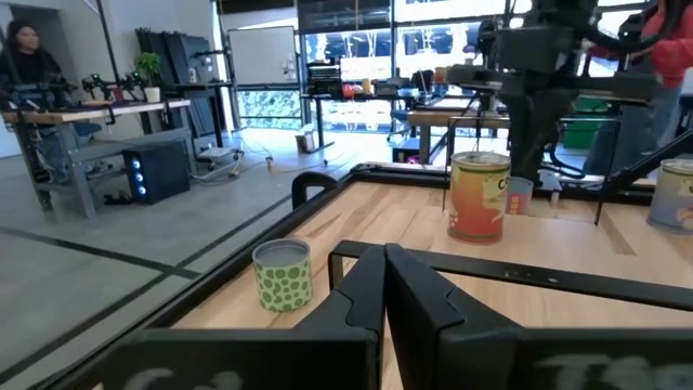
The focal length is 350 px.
### If the gripper was sweeping leftward in the camera view to line up with the lid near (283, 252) and stopped now, which describes its error, stopped short or overshot?
stopped short

### Measuring the lid's sideways offset from the gripper along the camera's left-to-right axis, is it positive or negative?
negative

